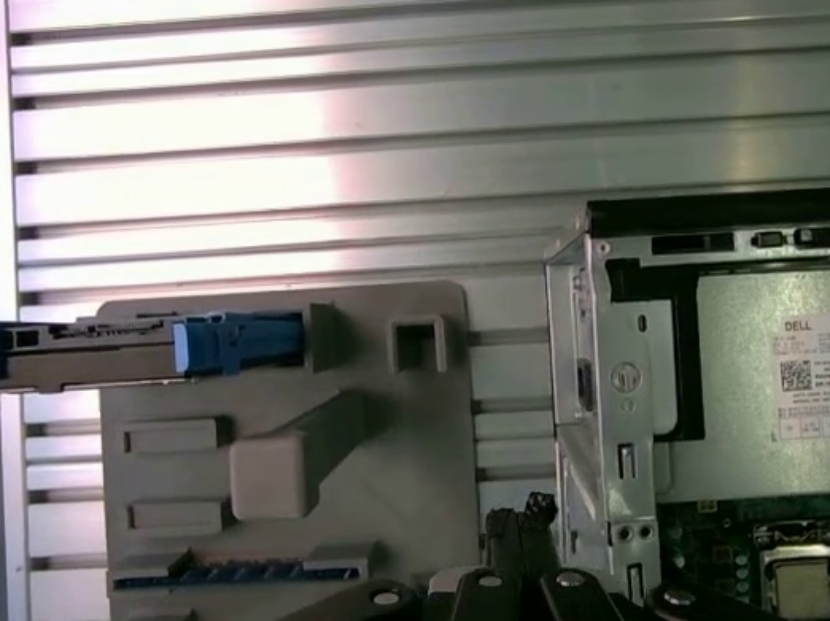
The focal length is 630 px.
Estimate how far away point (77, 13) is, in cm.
38.1
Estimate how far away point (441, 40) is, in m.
0.373
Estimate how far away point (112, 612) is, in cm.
36.4
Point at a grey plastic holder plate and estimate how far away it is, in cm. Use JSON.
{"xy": [401, 494], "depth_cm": 36.3}
